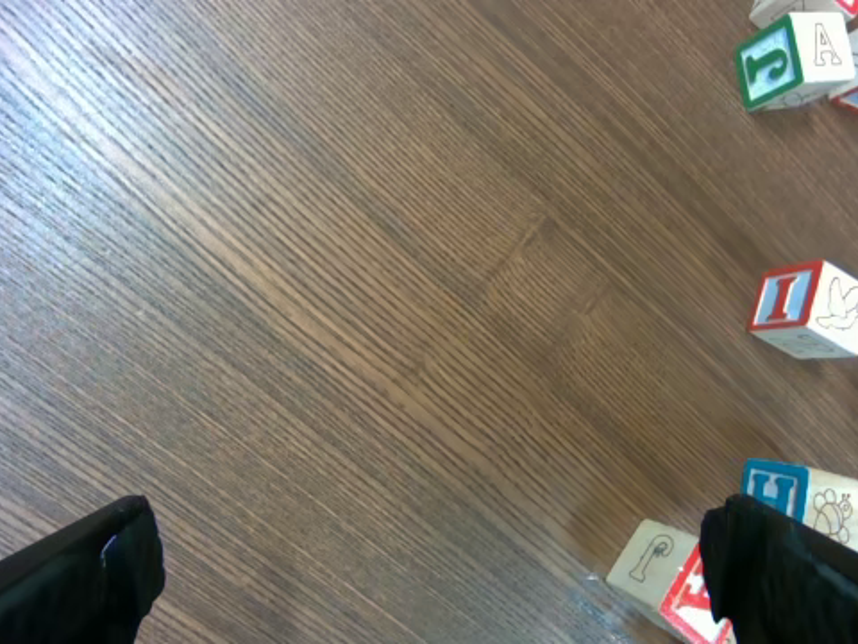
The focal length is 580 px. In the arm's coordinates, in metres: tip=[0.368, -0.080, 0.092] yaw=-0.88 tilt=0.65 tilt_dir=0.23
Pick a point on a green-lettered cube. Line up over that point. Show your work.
Green-lettered cube: at (794, 59)
Going straight down, the gripper lands at: (338, 460)
Gap right in the image ≈ 0.177 m
Gap up in the image ≈ 0.159 m
Image right, in the arm's axes = (cos(yaw), sin(yaw)) = (cos(-0.88), sin(-0.88)) = (0.637, -0.771)
Image up, in the arm's axes = (-sin(yaw), cos(yaw)) = (0.771, 0.637)
Move = gap right * image right + gap up * image up = 0.177 * (0.637, -0.771) + 0.159 * (0.771, 0.637) = (0.235, -0.035) m
Goal = tip + move = (0.368, -0.080) + (0.235, -0.035) = (0.603, -0.115) m
Distance to move = sqrt(0.235^2 + (-0.035)^2) = 0.238 m
Lined up before the move (within 0.02 m)? 0.238 >= 0.02, so no
